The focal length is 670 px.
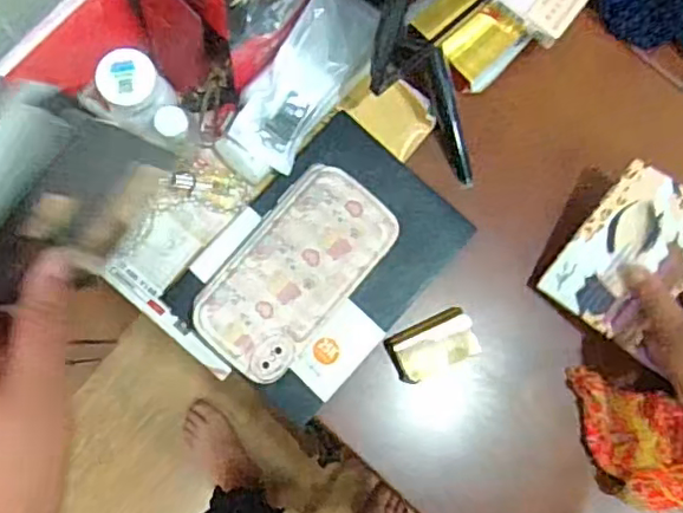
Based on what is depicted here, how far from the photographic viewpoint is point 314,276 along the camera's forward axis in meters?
0.50

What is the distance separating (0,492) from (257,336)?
0.22 metres

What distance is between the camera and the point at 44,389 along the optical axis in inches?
12.06

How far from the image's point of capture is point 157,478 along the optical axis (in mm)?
1243

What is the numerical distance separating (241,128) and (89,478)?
3.227 ft

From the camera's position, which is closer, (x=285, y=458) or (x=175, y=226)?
(x=175, y=226)

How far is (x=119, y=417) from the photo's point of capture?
1248 millimetres

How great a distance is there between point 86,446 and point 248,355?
90.6 centimetres

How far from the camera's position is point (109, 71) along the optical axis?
0.43 meters

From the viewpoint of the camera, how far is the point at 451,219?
0.54 metres

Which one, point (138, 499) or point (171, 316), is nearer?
point (171, 316)

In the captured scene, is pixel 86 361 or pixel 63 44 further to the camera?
pixel 86 361

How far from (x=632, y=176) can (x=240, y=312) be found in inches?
12.12

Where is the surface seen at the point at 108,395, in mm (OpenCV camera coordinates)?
(-442, 262, 1250)

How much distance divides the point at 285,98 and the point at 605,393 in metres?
0.33

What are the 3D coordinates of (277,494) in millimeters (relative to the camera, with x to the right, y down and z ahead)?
(-120, 435, 1250)

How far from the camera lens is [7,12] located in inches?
14.76

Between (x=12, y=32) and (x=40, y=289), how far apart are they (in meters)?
0.18

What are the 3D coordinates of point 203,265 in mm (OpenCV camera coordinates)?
(-107, 7, 514)

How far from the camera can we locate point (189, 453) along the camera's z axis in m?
1.24

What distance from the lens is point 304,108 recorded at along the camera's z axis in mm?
521
